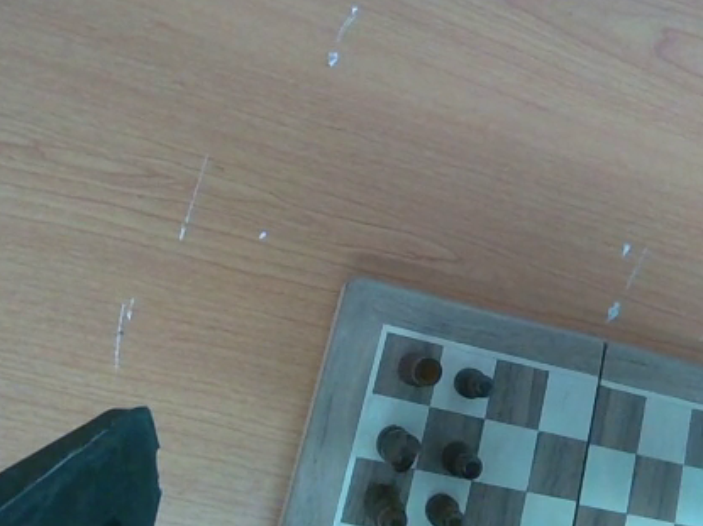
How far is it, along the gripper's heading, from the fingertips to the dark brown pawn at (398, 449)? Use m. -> 0.154 meters
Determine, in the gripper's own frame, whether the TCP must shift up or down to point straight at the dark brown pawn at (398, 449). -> Down
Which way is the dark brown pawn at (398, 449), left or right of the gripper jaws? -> Left
